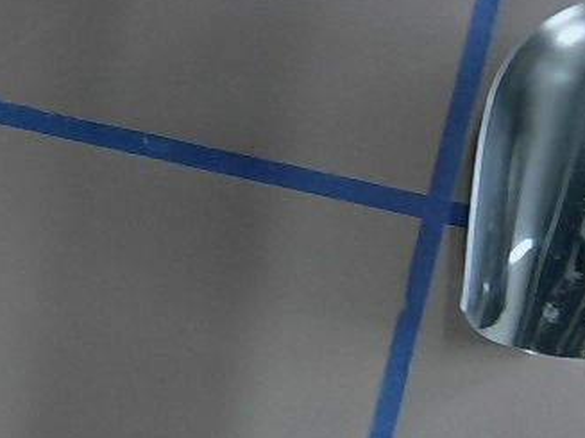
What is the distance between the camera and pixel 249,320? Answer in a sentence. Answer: It's 14.2 inches away.
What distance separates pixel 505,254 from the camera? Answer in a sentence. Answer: The depth is 13.4 inches.
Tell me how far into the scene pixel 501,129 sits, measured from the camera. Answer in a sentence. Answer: Pixel 501,129 sits about 13.4 inches away.
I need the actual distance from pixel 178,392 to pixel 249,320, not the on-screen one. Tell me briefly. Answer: About 1.7 inches.
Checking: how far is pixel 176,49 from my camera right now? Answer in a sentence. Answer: It's 13.9 inches away.
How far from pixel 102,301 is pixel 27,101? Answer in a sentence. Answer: My estimate is 3.7 inches.
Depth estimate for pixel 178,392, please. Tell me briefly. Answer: Looks like 14.3 inches.
